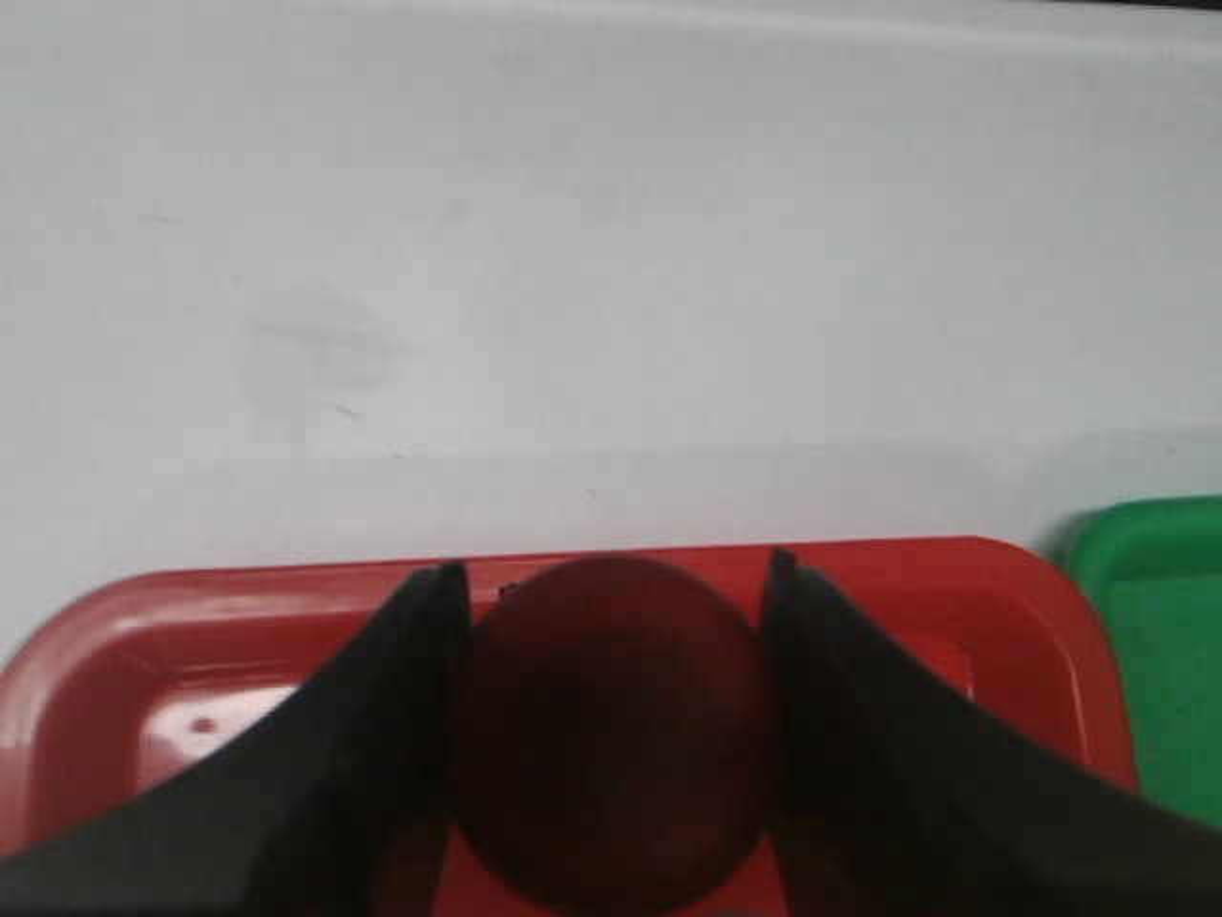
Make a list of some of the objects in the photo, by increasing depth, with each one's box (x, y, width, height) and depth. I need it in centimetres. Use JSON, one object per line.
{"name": "red tray", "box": [0, 539, 1136, 378], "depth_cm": 21.7}
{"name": "green tray", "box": [1065, 497, 157, 330], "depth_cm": 27.7}

